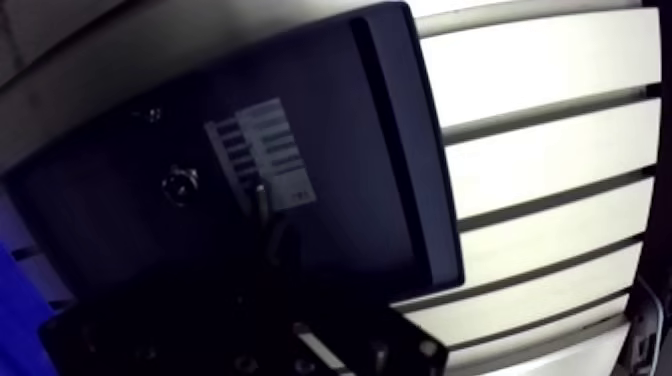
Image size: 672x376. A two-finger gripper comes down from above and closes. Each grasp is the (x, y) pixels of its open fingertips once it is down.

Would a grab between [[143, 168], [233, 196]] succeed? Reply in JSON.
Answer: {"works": true}

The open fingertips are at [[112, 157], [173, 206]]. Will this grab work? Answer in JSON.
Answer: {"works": false, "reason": "slips"}

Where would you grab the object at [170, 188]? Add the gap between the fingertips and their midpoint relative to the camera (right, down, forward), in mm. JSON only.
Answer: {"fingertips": [[154, 152], [217, 205]], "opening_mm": 39, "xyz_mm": [-67, -9, 167]}

